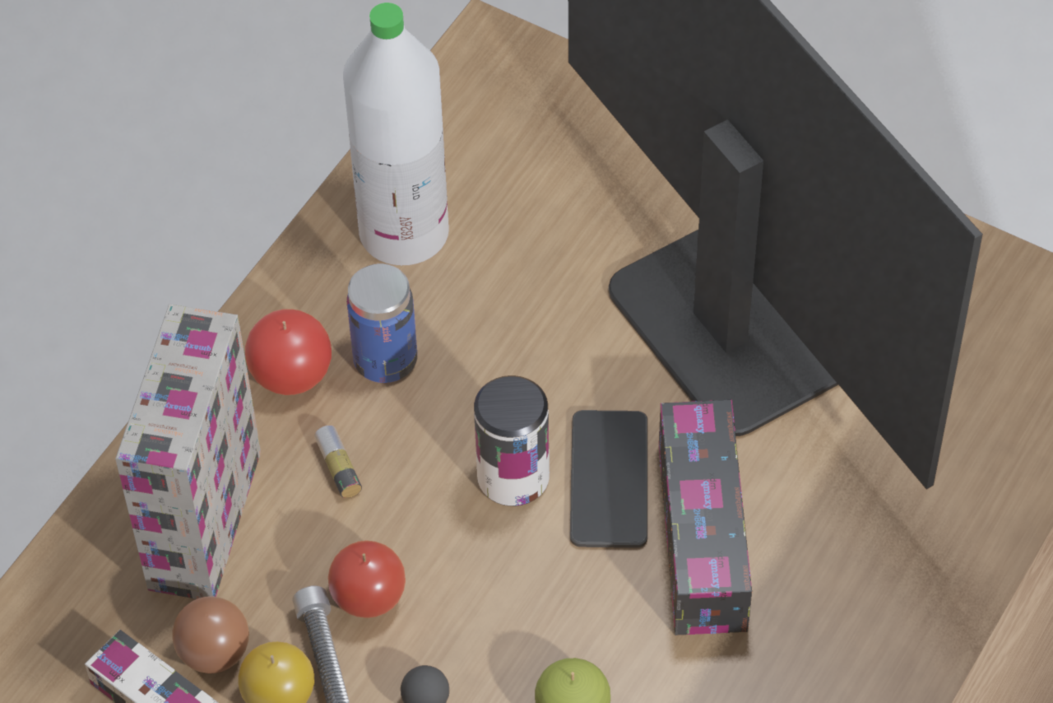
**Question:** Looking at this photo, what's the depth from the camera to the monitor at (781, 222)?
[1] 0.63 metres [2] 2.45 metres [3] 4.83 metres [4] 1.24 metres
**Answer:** 2

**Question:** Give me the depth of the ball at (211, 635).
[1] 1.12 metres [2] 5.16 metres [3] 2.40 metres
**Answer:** 3

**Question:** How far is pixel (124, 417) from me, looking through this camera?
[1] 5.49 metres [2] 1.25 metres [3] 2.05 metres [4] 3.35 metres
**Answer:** 4

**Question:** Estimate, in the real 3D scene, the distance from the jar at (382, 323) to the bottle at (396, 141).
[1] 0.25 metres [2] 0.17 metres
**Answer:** 2

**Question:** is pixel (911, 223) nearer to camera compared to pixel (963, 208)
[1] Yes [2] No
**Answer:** 1

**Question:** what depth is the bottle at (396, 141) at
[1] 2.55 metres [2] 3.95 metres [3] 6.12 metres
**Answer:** 1

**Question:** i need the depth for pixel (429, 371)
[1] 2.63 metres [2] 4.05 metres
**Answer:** 1

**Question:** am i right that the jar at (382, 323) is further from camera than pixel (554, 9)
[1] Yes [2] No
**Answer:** 2

